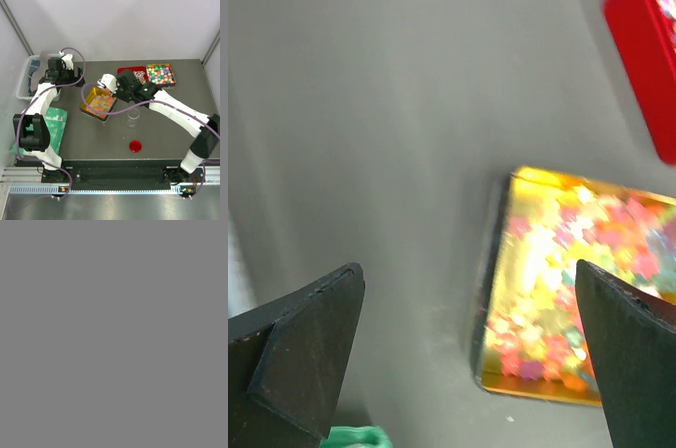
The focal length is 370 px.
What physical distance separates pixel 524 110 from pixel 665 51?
0.401ft

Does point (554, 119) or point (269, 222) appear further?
point (554, 119)

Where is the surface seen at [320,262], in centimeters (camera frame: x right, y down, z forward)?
(-10.8, 3.2, 30.3)

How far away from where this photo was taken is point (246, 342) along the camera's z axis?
0.244ft

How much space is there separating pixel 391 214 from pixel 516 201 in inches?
4.27

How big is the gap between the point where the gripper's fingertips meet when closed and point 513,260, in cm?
17.4

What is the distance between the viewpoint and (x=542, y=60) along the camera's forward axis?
0.332m

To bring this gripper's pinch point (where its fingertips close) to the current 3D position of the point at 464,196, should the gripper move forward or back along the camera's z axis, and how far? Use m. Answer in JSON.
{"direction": "forward", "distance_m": 0.170}

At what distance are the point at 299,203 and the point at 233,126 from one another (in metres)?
0.081

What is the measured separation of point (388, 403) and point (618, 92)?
1.142 feet

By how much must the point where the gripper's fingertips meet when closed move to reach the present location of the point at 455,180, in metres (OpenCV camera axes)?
(-0.003, -0.057, 0.169)

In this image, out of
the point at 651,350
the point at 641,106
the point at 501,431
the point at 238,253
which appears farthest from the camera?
the point at 641,106

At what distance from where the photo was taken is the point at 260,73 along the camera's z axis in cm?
30.3

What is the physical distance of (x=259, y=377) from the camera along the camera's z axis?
7.9 cm

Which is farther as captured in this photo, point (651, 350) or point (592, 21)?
point (592, 21)

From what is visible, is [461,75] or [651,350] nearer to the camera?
[651,350]

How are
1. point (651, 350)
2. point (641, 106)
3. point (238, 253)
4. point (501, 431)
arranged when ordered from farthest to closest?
point (641, 106) → point (501, 431) → point (238, 253) → point (651, 350)

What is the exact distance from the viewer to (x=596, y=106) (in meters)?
0.336

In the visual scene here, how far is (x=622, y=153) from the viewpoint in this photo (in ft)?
1.106

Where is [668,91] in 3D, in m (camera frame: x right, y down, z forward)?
(0.185, -0.113, 0.301)

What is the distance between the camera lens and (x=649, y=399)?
0.086 metres

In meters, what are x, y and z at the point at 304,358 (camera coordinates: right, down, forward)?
(-0.040, 0.036, 0.099)

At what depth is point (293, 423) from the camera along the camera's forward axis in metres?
0.093

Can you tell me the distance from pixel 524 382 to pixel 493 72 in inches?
10.63

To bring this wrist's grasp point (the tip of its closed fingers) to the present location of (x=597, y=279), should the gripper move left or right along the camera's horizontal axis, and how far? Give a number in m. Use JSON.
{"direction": "right", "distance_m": 0.043}

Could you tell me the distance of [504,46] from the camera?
32.9 cm

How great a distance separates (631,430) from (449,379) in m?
0.235
